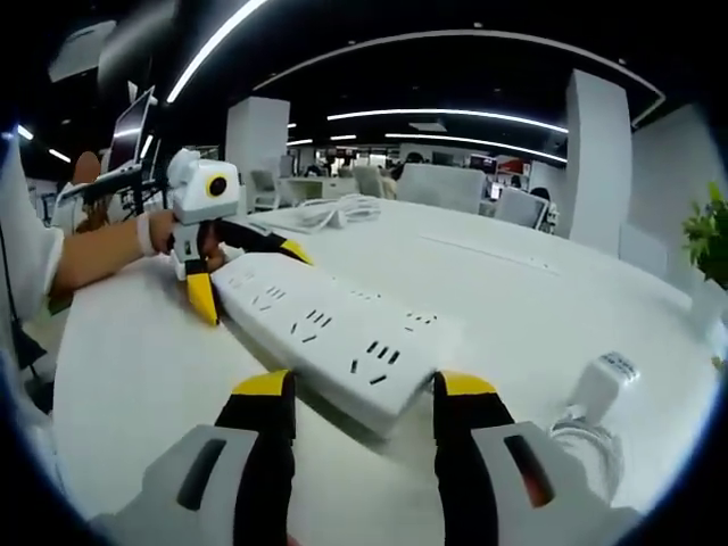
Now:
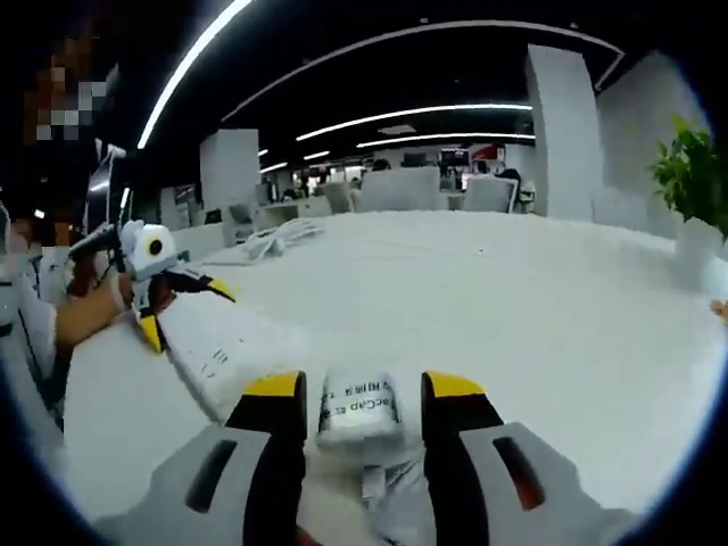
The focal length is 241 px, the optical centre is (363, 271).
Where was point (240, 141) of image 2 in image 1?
[271, 111]
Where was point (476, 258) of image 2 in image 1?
[541, 270]
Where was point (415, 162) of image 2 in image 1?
[443, 161]
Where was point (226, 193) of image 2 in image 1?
[250, 159]
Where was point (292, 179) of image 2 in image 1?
[315, 156]
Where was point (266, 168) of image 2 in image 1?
[292, 142]
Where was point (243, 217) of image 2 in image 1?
[266, 185]
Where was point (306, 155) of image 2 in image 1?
[333, 135]
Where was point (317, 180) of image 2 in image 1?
[341, 161]
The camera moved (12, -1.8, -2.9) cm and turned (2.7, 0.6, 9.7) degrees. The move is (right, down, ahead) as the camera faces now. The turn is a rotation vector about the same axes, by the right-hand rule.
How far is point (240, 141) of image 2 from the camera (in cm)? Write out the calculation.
In image 1: (271, 111)
Lens distortion: too large to triangulate
Estimated depth ≈ 401.3 cm
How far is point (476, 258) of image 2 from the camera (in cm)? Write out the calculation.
In image 1: (541, 270)
Lens distortion: too large to triangulate
Estimated depth ≈ 38.0 cm
